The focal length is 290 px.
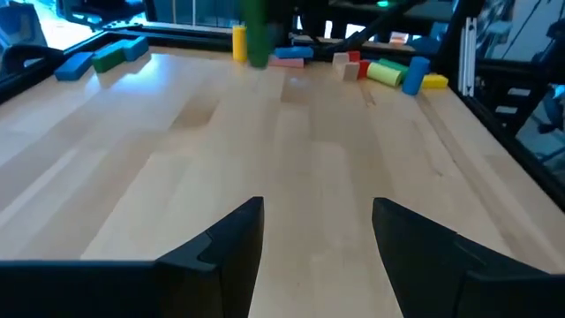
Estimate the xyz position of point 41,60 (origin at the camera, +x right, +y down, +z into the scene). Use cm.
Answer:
(-39.5, -16.4, 45.7)

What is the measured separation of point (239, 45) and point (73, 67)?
0.926 feet

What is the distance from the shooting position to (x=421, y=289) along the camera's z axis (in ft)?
0.24

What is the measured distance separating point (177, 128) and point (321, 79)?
0.28m

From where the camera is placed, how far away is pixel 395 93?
0.51 metres

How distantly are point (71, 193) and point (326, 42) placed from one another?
54.3cm

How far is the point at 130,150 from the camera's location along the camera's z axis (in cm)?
33.0

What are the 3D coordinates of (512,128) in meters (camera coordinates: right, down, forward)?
(0.525, -0.078, 0.653)

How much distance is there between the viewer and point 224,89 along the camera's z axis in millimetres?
466

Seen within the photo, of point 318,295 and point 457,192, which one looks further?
point 457,192

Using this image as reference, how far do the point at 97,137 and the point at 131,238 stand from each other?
17.2cm

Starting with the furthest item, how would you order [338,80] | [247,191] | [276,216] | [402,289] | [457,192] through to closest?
1. [338,80]
2. [457,192]
3. [247,191]
4. [276,216]
5. [402,289]

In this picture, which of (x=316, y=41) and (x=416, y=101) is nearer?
(x=416, y=101)

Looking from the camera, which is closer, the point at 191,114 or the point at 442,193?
the point at 442,193

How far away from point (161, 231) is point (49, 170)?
15.4 cm

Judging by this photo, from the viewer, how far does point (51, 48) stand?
47.1 centimetres

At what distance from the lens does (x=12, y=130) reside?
1.122 feet

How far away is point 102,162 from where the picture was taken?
310 mm

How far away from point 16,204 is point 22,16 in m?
2.75

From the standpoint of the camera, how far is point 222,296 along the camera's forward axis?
0.06 metres

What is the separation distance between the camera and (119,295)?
0.04m

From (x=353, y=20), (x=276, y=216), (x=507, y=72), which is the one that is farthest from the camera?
(x=353, y=20)

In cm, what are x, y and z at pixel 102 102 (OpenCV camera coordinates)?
(-26.2, -8.5, 40.8)
